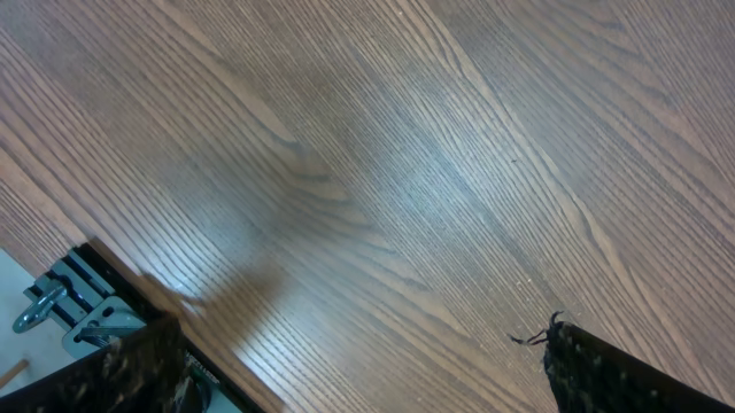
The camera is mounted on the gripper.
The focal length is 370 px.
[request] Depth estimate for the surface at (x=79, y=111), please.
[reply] Somewhere near 317 mm.
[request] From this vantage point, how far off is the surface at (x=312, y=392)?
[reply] It's roughly 368 mm from the lens.
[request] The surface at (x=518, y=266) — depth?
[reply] That's 357 mm.
